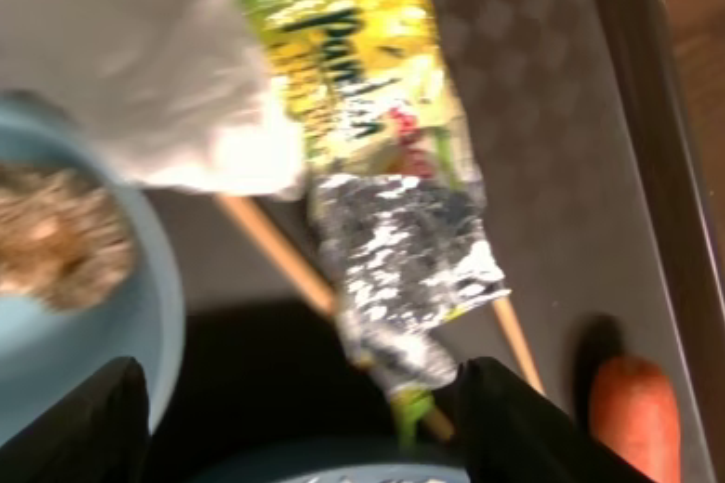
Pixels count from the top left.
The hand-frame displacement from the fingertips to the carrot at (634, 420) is 12.0 cm right, 10.3 cm down and 8.5 cm forward.
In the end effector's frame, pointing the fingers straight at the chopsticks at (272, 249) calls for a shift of 1.0 cm left and 3.7 cm down.
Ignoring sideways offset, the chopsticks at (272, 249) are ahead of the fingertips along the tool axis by 9.7 cm.
